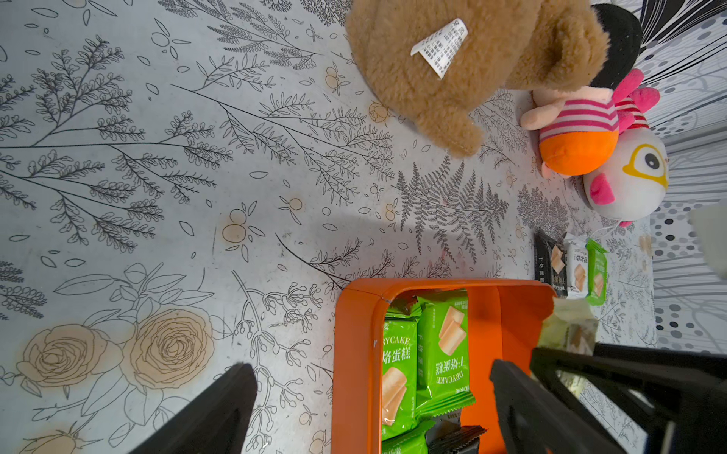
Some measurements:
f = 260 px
[request] Which direction, right or left, do you sweep the brown teddy bear to get it closer to the gripper, as the camera sees it?
[reply] left
[request] Should a rope on the brown teddy bear be pulled leftwards to centre it in the frame?
[reply] yes
